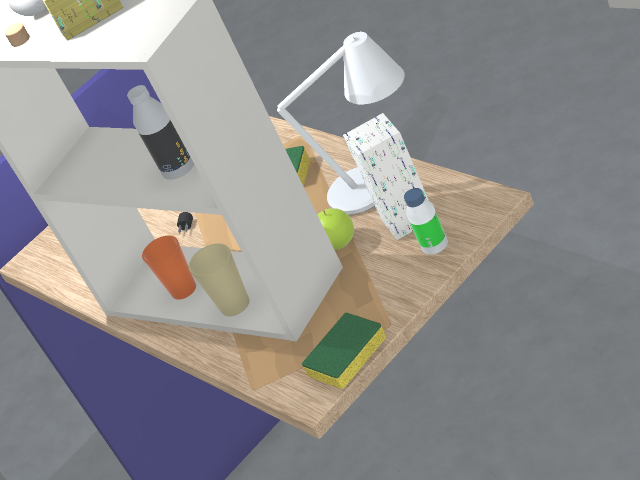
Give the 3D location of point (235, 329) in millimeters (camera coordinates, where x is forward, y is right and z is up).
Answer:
(2424, -134, -142)

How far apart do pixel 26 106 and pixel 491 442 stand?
4.200ft

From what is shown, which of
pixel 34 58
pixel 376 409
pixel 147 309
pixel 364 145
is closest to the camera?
pixel 34 58

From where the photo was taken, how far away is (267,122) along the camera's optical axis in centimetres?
226.0

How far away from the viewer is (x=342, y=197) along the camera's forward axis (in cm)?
256.0

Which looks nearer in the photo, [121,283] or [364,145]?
[364,145]

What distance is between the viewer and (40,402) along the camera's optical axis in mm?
3779

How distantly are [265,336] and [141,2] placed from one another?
1.859 feet

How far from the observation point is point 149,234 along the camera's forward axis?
264.5cm

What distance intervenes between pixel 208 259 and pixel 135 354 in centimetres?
70.5

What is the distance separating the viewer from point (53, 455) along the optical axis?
3615 millimetres

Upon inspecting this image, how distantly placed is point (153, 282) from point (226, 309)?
20.7 cm

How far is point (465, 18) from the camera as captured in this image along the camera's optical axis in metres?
4.354

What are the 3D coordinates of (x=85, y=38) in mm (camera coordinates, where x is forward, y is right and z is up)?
(2143, -329, 283)

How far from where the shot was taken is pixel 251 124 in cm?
222.8

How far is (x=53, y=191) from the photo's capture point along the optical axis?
2.396 metres

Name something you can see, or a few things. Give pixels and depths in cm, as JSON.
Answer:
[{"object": "cylinder", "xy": [17, 34], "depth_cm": 218.8}]

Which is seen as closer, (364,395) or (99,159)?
(99,159)
